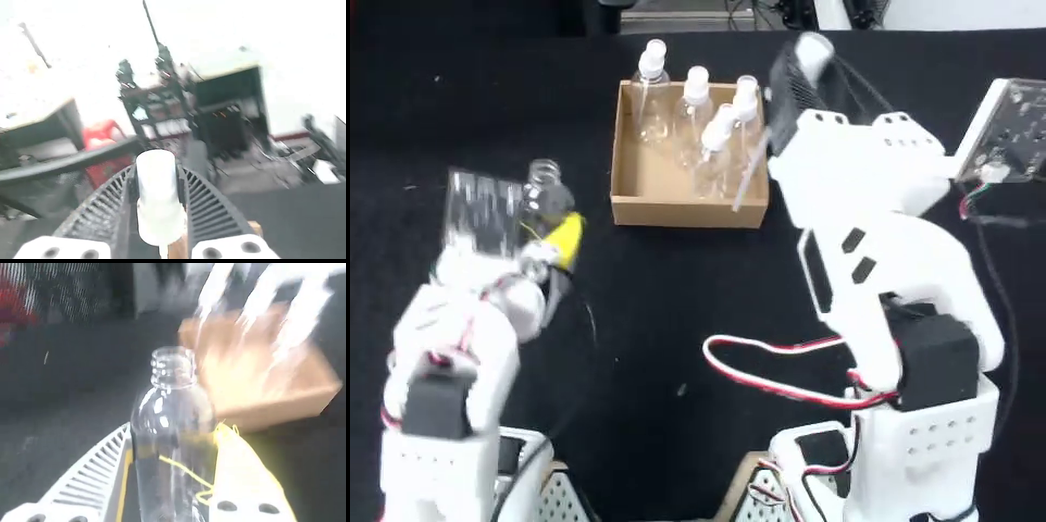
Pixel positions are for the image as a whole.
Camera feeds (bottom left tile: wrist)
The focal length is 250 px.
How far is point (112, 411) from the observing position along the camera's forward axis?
348 millimetres

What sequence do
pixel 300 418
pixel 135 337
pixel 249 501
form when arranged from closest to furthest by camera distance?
pixel 249 501 → pixel 300 418 → pixel 135 337

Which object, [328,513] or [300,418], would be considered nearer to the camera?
[328,513]

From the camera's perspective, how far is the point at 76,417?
1.142 feet

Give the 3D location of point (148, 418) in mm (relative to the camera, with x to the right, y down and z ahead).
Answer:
(-8, 13, 111)

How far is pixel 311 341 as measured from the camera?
39.0 cm

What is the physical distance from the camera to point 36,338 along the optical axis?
46.7 cm

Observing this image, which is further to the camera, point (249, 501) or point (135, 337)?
point (135, 337)

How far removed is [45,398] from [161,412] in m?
0.324

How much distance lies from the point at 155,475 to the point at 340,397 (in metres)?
0.318

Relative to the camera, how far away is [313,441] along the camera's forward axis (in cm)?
29.3

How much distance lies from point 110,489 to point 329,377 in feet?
0.995

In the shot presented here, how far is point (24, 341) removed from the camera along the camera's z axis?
1.525 feet

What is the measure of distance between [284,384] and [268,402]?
0.284 feet

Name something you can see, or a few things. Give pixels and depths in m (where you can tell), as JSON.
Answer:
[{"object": "clear bottle", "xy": [173, 419]}, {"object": "cardboard box", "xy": [270, 392], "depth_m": 0.338}]

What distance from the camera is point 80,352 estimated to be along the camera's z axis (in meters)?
0.432

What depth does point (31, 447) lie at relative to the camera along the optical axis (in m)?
0.326

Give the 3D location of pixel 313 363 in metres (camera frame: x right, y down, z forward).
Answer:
(0.187, -0.032, 0.313)
